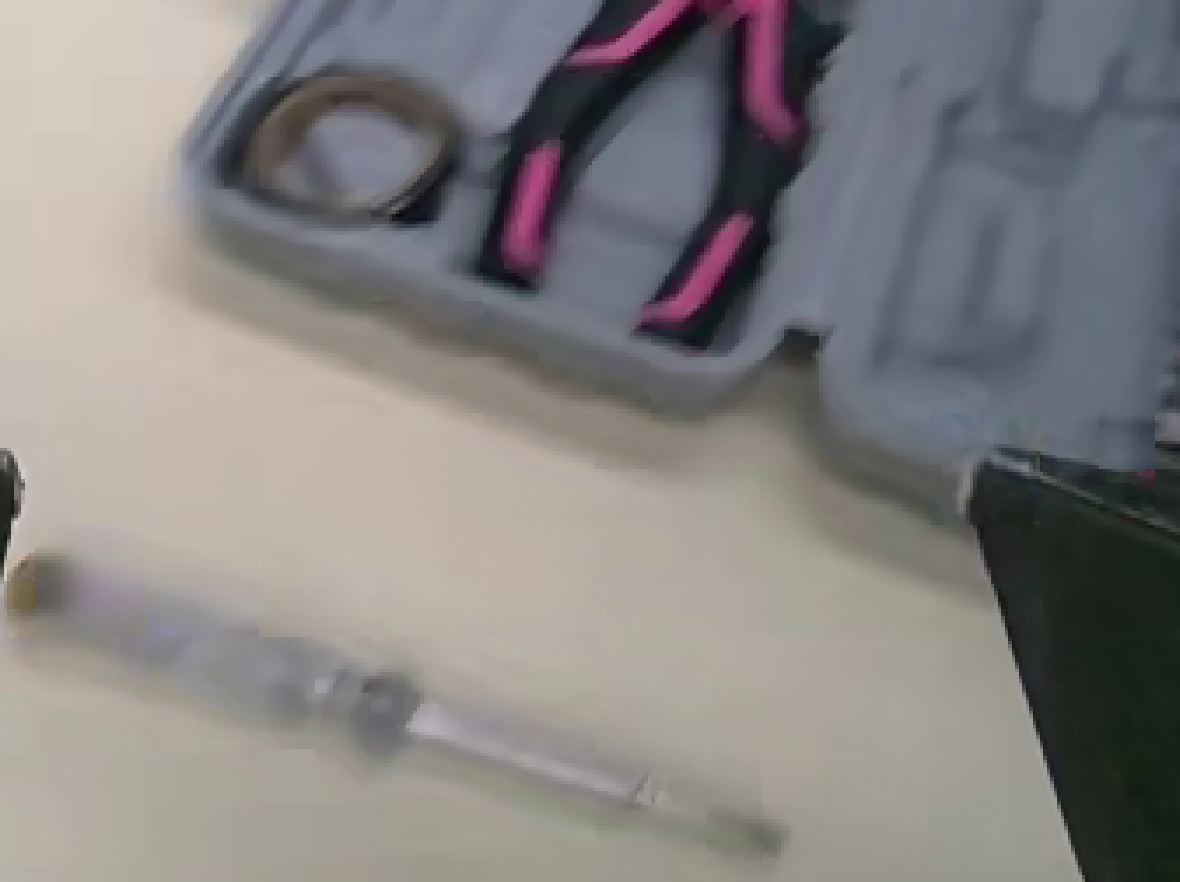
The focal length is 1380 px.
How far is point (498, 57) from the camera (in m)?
0.289
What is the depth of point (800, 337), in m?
0.248
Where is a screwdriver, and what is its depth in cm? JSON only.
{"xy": [393, 708], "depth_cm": 22.7}
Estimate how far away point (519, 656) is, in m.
0.235
